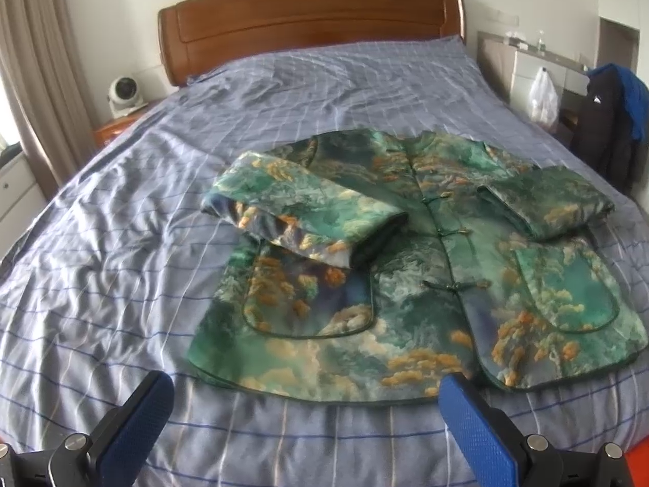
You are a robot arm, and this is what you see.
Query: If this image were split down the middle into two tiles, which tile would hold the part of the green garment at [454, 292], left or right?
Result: right
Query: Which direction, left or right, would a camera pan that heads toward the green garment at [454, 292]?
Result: right
